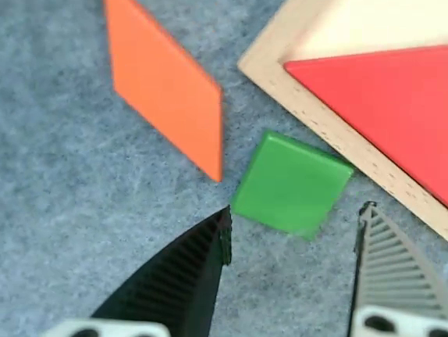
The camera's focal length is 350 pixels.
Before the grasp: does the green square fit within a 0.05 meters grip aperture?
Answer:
Yep
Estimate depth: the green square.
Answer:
0.133 meters
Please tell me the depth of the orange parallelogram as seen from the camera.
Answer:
0.115 meters
